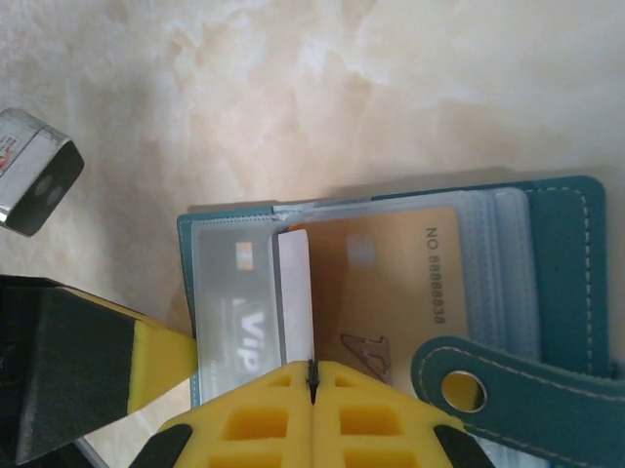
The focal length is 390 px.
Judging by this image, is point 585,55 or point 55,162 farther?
point 55,162

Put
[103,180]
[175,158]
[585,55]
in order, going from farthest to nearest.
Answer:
1. [103,180]
2. [175,158]
3. [585,55]

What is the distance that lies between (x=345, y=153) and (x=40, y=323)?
0.396 feet

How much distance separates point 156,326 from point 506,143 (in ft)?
0.458

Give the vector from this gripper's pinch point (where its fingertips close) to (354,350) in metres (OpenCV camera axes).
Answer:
(0.012, -0.001, 0.024)

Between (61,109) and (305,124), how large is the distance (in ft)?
0.733

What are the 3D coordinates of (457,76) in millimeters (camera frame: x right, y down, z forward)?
(40, -44, 104)

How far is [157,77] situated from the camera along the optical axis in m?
0.192

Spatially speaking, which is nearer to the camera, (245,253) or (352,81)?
(352,81)

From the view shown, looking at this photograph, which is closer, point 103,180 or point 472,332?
point 472,332

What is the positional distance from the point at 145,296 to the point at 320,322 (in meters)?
0.132

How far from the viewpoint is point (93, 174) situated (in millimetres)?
244

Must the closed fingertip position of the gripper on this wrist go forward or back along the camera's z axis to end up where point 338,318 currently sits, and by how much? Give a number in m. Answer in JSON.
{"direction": "forward", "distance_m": 0.027}

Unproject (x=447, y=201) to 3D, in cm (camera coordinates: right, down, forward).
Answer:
(3.5, -1.0, 10.0)

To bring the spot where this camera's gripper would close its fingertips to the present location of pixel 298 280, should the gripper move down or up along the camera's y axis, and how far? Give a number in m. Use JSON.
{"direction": "up", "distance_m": 0.023}

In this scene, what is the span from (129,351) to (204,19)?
0.143 metres

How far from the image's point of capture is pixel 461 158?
0.346 feet

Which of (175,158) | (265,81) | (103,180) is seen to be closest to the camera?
(265,81)

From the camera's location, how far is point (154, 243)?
0.668ft

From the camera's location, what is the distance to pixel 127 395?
14.3cm

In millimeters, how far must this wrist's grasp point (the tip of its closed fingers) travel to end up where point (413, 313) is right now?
33

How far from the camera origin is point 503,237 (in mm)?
95

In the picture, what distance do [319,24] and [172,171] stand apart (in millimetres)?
101

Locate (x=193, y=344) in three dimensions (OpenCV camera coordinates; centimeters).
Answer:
(-5.3, 4.8, 17.2)

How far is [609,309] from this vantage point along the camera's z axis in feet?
0.285

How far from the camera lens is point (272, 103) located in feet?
0.480

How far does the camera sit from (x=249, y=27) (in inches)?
5.95
